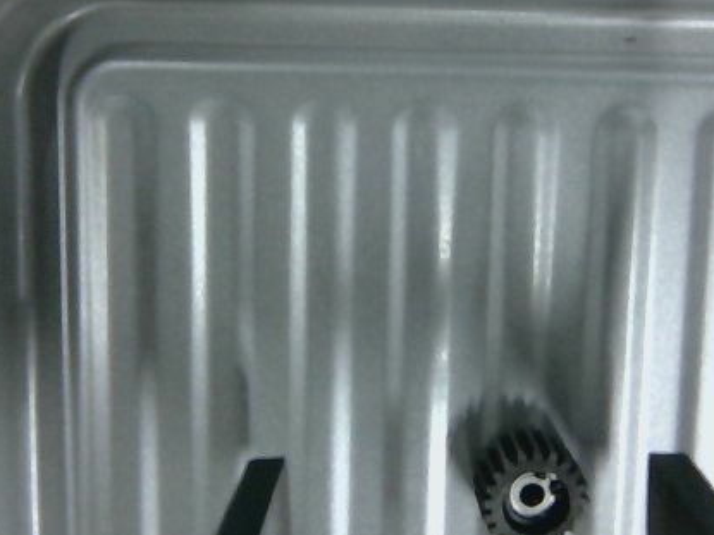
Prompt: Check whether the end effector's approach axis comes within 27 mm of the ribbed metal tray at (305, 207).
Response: no

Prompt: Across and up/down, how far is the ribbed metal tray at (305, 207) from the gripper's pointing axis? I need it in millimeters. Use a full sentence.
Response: To center the ribbed metal tray at (305, 207) on the tool axis, the gripper moves 32 mm left and 58 mm up.

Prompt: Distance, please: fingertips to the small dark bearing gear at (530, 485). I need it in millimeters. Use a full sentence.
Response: Measured at the fingertips, my distance to the small dark bearing gear at (530, 485) is 13 mm.

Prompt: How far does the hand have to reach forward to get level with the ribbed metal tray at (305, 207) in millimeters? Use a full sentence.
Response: The ribbed metal tray at (305, 207) lies ahead of the gripper tips, along the gripper axis, by 6 mm.

